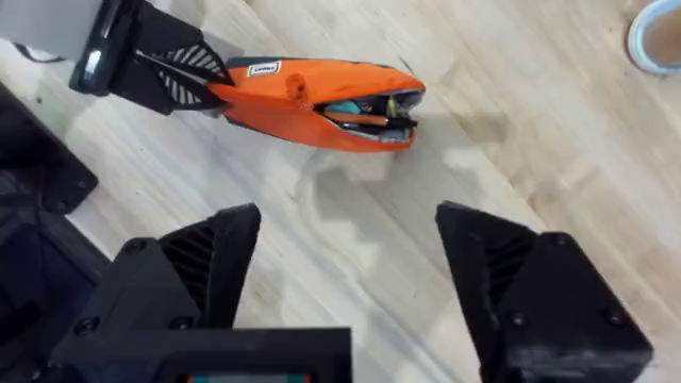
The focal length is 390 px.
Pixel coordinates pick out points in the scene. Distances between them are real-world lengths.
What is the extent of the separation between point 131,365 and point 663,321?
61.8 centimetres

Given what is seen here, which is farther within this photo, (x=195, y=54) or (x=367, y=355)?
(x=367, y=355)

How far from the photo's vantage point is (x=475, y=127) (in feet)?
1.518

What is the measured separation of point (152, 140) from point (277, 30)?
0.673ft

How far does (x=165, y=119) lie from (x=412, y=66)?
0.305 meters

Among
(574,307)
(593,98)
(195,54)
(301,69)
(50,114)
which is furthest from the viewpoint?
(50,114)

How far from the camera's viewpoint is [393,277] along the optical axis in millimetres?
500

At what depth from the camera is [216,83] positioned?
0.388m

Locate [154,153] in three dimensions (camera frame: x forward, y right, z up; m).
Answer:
(0.485, -0.238, 0.040)

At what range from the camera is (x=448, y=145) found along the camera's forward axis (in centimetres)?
46.8

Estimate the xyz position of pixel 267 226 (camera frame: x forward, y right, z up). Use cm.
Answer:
(49.5, -9.9, -5.2)

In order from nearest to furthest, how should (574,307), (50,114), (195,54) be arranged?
(574,307), (195,54), (50,114)

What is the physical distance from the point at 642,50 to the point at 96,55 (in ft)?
1.770

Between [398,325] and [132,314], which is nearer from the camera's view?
[132,314]

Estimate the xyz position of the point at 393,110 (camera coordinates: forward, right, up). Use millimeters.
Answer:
(413, 50, 80)

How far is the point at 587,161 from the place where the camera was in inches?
18.25

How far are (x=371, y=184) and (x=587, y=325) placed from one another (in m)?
0.379

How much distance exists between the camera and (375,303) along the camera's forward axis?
1.663 feet

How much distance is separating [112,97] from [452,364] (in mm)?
552

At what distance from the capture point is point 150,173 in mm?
490

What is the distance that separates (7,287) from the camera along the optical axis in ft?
4.355

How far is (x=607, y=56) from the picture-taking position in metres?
0.443

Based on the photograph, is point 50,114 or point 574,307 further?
point 50,114
